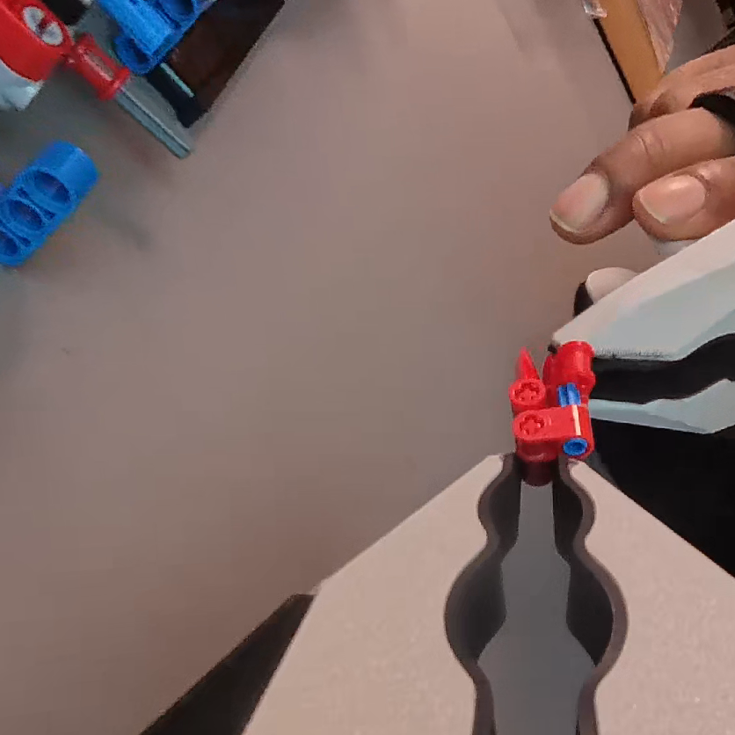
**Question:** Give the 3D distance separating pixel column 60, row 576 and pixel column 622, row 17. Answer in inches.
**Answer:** About 23.7 in

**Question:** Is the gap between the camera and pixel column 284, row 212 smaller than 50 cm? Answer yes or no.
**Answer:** Yes

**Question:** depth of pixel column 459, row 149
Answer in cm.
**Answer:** About 30.4 cm

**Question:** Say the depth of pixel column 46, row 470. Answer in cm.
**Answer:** About 12.7 cm

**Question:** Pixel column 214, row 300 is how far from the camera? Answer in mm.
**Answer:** About 171 mm

